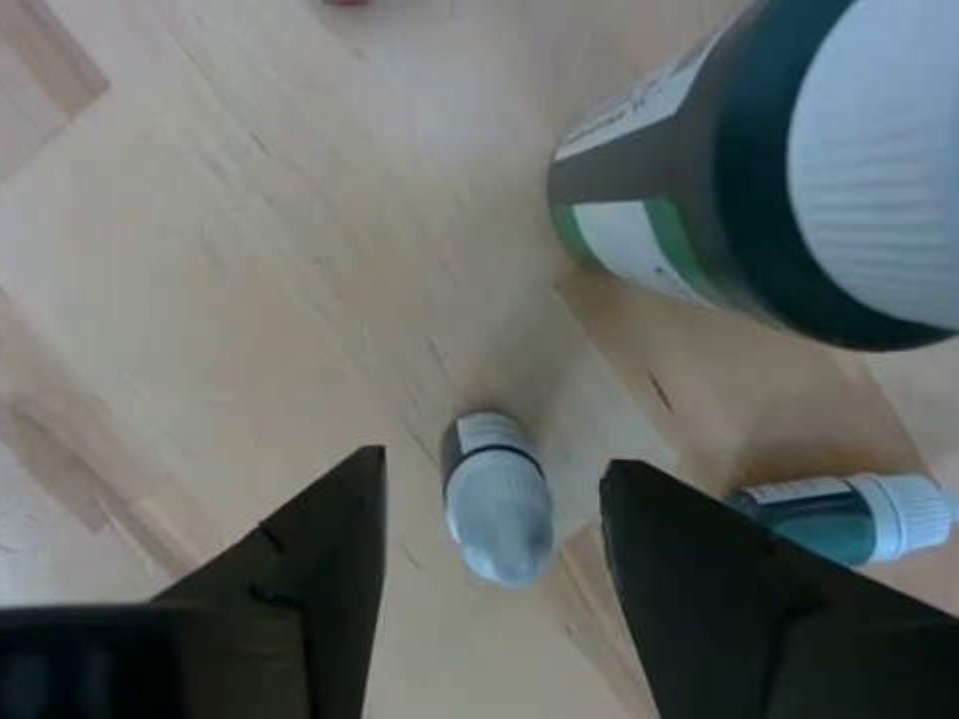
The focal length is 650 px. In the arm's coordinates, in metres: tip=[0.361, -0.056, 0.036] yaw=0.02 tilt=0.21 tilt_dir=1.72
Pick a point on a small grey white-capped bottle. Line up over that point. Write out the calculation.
Small grey white-capped bottle: pixel (494, 498)
Spot straight below the gripper: (503, 478)
Gap right in the picture ≈ -0.001 m
Gap up in the picture ≈ -0.001 m
Picture right, in the arm's axes = (cos(yaw), sin(yaw)) = (cos(0.02), sin(0.02)) = (1.000, 0.020)
Picture up, in the arm's axes = (-sin(yaw), cos(yaw)) = (-0.020, 1.000)
Move = gap right * picture right + gap up * picture up = -0.001 * (1.000, 0.020) + (-0.001) * (-0.020, 1.000) = (-0.001, -0.001) m
New position = tip + move = (0.361, -0.056) + (-0.001, -0.001) = (0.360, -0.057) m
Distance to move = sqrt((-0.001)^2 + (-0.001)^2) = 0.001 m
Lined up to begin with (within 0.02 m)? 0.001 < 0.02, so yes
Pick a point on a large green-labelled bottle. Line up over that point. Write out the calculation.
Large green-labelled bottle: pixel (818, 170)
Spot straight below the gripper: (503, 478)
Gap right in the picture ≈ 0.018 m
Gap up in the picture ≈ 0.042 m
Picture right, in the arm's axes = (cos(yaw), sin(yaw)) = (cos(0.02), sin(0.02)) = (1.000, 0.020)
Picture up, in the arm's axes = (-sin(yaw), cos(yaw)) = (-0.020, 1.000)
Move = gap right * picture right + gap up * picture up = 0.018 * (1.000, 0.020) + 0.042 * (-0.020, 1.000) = (0.017, 0.042) m
New position = tip + move = (0.361, -0.056) + (0.017, 0.042) = (0.378, -0.014) m
Distance to move = sqrt(0.017^2 + 0.042^2) = 0.045 m
Lined up to begin with (within 0.02 m)? 0.045 >= 0.02, so no
